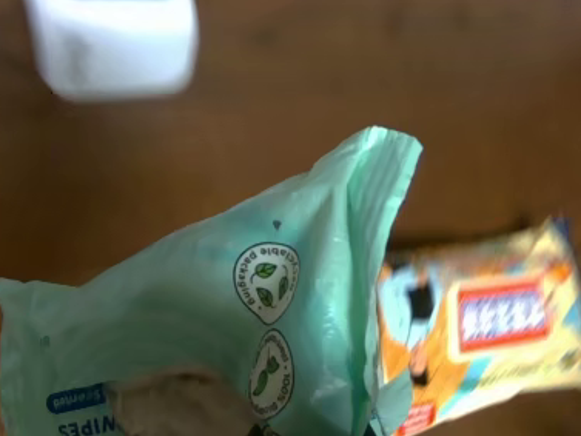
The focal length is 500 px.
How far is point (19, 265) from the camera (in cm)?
26.8
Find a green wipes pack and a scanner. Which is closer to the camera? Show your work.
Green wipes pack: pixel (205, 365), depth ≈ 10.7 cm
Scanner: pixel (110, 42), depth ≈ 27.1 cm
Compare the depths: 10.7 < 27.1
Answer: green wipes pack
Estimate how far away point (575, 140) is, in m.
0.499
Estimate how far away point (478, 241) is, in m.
0.406
